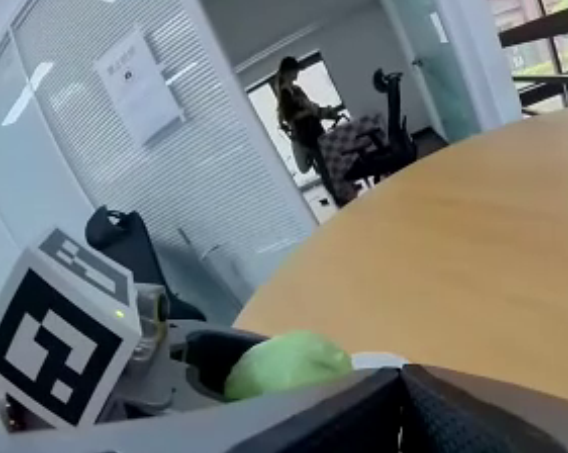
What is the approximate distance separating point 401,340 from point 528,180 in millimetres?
315

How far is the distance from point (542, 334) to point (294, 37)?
423.6 centimetres

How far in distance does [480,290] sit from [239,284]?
5.034 feet

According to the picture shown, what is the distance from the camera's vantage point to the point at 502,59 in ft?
2.860

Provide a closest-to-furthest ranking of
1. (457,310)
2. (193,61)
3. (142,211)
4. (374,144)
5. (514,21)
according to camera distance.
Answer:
1. (457,310)
2. (193,61)
3. (142,211)
4. (374,144)
5. (514,21)

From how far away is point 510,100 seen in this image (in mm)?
921

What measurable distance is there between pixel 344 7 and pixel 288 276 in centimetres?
398.2

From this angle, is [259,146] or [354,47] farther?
[354,47]

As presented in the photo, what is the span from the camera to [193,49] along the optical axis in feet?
4.196

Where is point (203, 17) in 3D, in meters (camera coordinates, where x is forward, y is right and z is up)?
(1.214, -0.400, 0.860)

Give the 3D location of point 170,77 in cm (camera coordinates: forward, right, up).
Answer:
(135.6, -53.7, 63.9)

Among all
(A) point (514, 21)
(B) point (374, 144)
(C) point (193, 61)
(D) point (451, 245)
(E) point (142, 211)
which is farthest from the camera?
(A) point (514, 21)

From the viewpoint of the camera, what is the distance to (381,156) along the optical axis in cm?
230.2

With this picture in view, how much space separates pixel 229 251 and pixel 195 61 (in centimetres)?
89.8

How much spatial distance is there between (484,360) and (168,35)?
1.591m

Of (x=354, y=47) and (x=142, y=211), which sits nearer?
(x=142, y=211)

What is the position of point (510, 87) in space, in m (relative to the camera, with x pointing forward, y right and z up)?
(0.902, 0.845, 0.565)

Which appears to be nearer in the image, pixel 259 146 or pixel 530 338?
pixel 530 338

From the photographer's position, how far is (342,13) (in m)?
3.360

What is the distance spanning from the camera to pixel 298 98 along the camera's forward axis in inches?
119.10

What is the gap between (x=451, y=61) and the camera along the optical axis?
3.447 feet

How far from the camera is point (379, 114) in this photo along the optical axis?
103.33 inches

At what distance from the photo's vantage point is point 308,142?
3.056m
